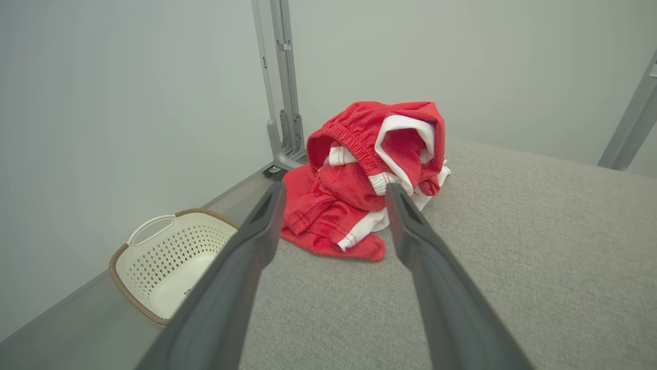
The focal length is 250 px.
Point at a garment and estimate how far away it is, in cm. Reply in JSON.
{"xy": [377, 147], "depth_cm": 24.1}
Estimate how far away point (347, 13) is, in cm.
75.0
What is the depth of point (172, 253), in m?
0.614
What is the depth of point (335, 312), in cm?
22.3
